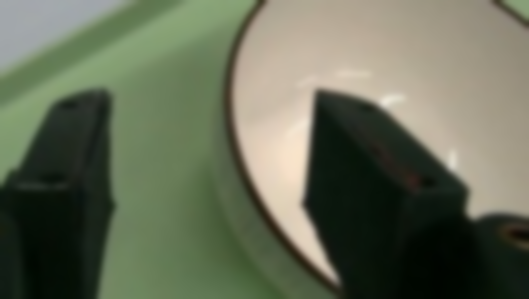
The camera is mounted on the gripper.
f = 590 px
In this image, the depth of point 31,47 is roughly 215 millimeters.
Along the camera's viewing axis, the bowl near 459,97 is 215 millimeters out.
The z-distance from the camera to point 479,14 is 204 millimeters.
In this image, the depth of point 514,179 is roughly 201 millimeters.
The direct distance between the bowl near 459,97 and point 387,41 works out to 31 millimeters.
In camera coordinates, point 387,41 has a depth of 214 millimeters.
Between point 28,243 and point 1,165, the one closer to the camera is point 28,243.
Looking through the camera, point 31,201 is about 71 millimeters away.
